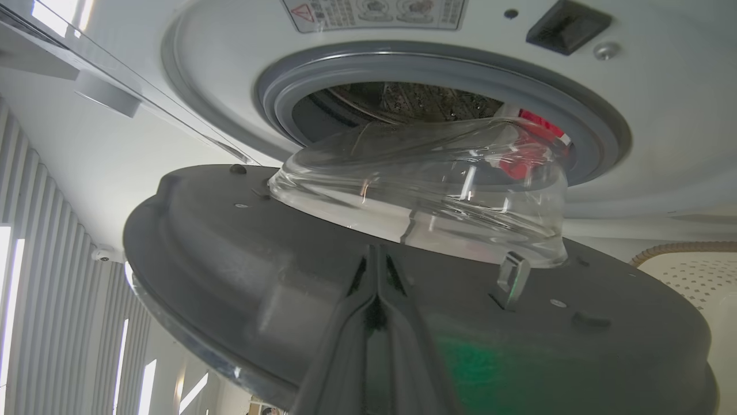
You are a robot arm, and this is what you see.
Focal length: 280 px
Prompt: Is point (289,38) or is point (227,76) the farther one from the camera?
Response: point (227,76)

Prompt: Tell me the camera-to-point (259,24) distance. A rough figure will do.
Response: 0.15 m

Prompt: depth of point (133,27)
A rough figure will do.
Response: 0.16 m

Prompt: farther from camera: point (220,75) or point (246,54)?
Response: point (220,75)

